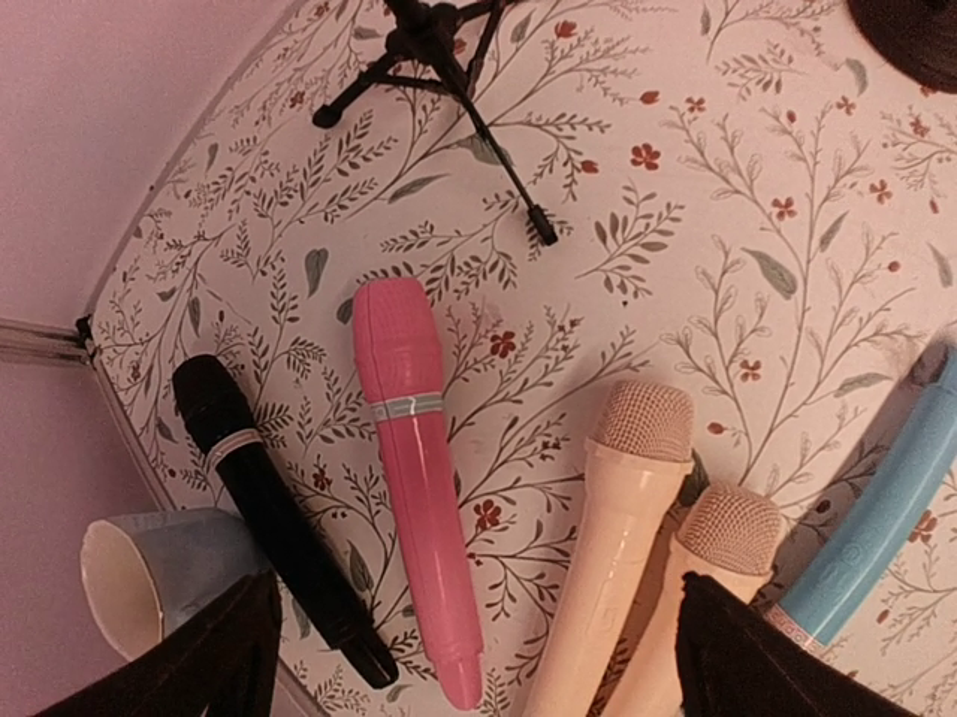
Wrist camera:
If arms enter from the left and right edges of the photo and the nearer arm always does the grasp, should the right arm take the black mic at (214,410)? no
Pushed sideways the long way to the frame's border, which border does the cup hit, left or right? right
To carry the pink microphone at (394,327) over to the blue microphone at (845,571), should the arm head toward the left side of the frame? no
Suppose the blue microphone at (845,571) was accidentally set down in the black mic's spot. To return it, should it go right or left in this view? right
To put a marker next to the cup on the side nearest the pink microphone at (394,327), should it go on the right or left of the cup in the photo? right
